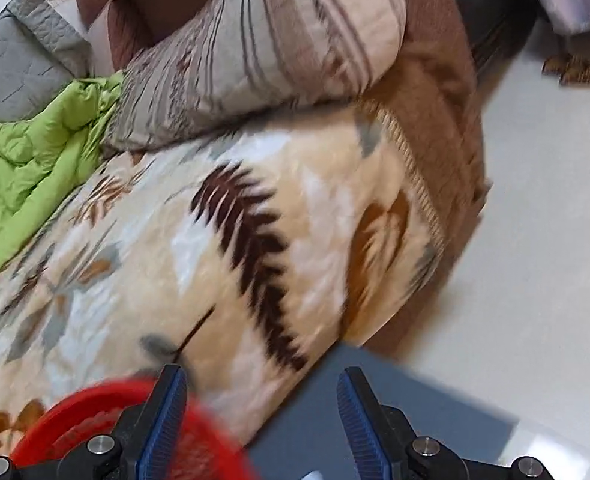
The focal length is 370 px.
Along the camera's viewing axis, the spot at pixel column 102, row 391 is 17 centimeters out.
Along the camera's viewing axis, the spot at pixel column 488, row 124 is 97 centimeters out.
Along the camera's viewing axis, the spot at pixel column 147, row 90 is 55 centimeters out.
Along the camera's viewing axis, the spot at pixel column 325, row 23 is 27 centimeters out.
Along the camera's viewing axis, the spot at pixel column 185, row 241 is 28 centimeters out.
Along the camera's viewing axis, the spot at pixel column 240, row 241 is 27 centimeters out.
